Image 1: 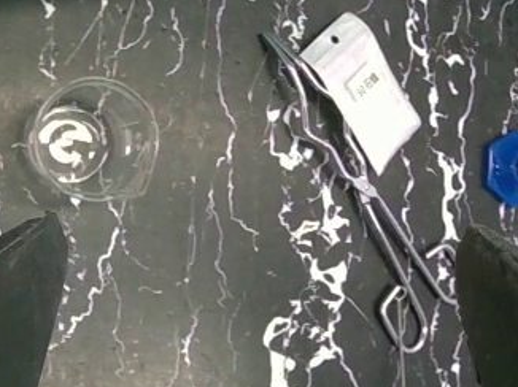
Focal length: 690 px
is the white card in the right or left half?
Right.

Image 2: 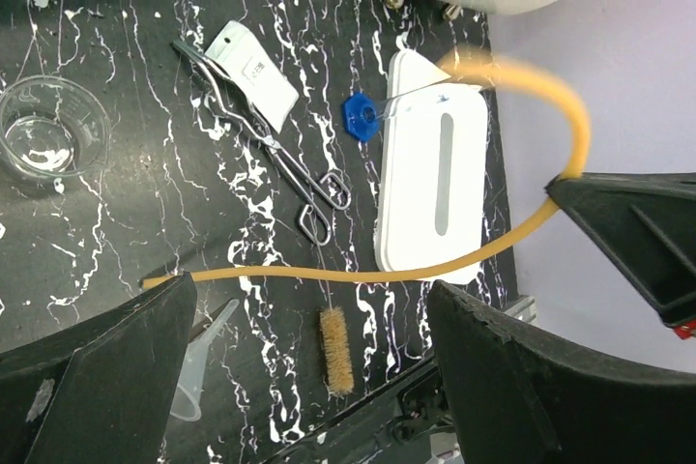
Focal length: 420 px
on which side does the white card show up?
Left.

